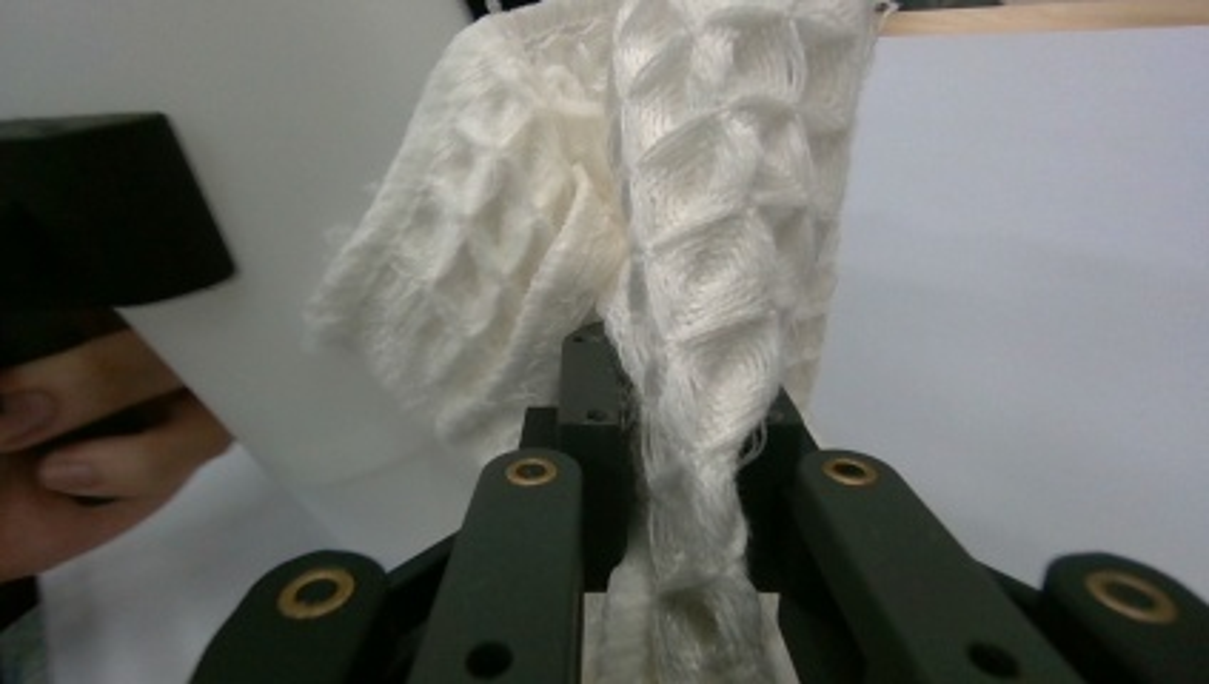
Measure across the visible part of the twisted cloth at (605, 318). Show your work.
Physical size ≈ 7.7 cm
Opposite edges: (329, 273), (815, 353)
Size in pixels = √((815 - 329)² + (353 - 273)²) = 493 px
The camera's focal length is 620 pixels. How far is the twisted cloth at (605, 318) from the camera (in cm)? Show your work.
Depth = focal length × physical size / size in pixels = 620 × 7.7 / 493 = 9.7 cm
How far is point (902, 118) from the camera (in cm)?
30.3
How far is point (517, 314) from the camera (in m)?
0.101
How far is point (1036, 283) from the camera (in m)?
0.202
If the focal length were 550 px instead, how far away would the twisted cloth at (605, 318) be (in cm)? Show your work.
Depth = focal length × physical size / size in pixels = 550 × 7.7 / 493 = 8.6 cm
